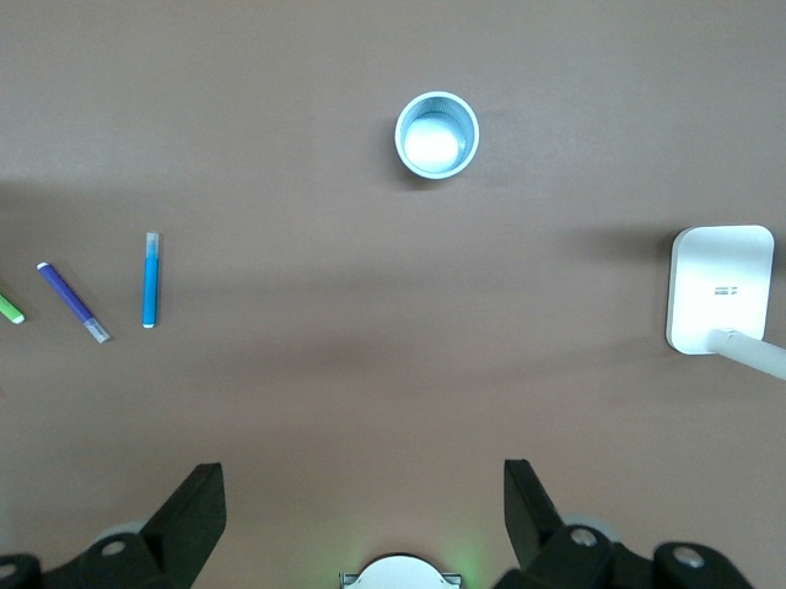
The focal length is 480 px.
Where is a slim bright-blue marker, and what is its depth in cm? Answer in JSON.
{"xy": [151, 252], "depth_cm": 63.2}
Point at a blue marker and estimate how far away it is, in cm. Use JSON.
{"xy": [47, 270], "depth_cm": 63.6}
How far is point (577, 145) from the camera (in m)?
0.591
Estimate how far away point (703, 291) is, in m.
0.613
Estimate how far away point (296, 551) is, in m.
0.728
